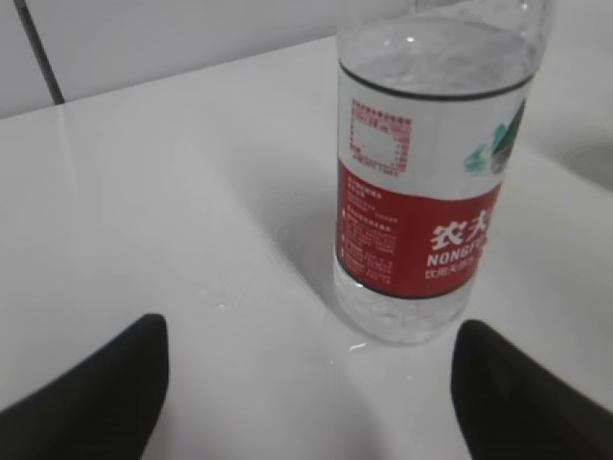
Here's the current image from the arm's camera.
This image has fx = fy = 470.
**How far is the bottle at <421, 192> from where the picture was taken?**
About 15.0 centimeters

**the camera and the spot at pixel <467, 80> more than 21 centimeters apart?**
No

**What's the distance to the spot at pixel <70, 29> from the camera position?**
About 38.0 centimeters

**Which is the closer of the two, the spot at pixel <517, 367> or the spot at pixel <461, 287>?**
The spot at pixel <517, 367>

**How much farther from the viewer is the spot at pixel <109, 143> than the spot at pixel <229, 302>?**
About 12.1 centimeters

